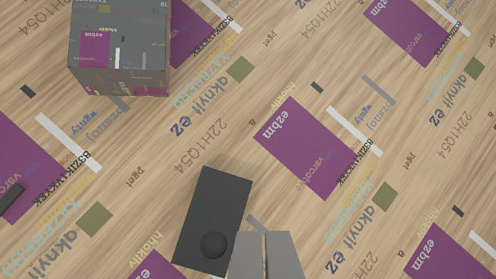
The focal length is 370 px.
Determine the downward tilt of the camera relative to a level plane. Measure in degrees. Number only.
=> 75
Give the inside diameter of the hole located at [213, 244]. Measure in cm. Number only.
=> 2
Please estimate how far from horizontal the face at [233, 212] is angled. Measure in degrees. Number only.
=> 0
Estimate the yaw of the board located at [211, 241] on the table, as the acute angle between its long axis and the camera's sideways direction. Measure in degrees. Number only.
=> 73
